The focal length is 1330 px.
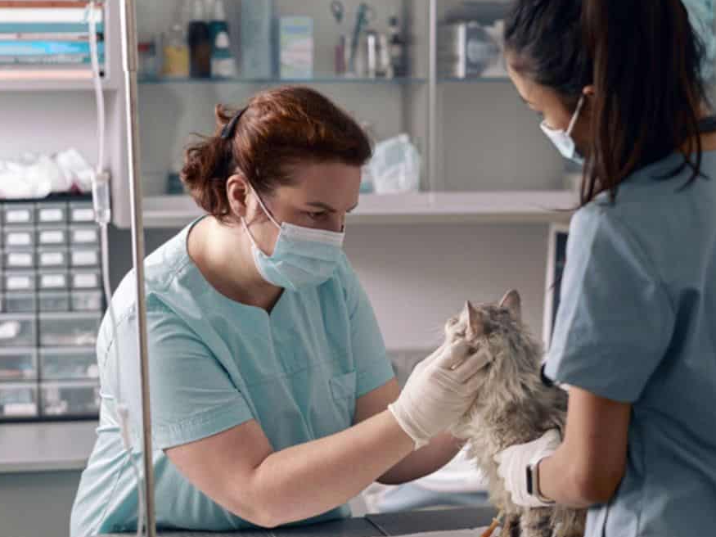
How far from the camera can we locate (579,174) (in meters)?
3.25

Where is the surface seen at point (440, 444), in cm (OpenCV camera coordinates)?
(12, 25, 188)

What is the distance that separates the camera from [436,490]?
2.74 meters

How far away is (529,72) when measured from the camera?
1.31 meters

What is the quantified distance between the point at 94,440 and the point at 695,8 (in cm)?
174

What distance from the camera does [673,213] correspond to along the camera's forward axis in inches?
48.6

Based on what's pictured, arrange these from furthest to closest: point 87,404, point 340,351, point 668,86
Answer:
point 87,404
point 340,351
point 668,86

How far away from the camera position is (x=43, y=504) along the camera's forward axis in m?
2.60

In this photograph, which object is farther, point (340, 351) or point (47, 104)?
point (47, 104)

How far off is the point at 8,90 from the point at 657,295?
2165mm

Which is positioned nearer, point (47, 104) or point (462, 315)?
point (462, 315)

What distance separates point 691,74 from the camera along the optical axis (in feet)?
4.19

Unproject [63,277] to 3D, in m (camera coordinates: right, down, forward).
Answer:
(-0.66, 0.02, 3.00)

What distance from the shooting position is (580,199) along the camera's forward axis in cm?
127

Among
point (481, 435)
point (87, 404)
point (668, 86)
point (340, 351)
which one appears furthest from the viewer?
point (87, 404)

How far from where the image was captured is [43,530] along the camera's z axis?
260 centimetres

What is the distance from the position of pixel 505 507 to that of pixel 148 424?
48 centimetres

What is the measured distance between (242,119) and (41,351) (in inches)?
54.6

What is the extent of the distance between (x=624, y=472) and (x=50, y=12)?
2.06 meters

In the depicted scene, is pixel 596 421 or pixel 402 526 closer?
pixel 596 421

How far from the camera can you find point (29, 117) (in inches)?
129

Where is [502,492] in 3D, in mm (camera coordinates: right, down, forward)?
(172, 266, 1569)

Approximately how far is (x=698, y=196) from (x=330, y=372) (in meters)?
0.75
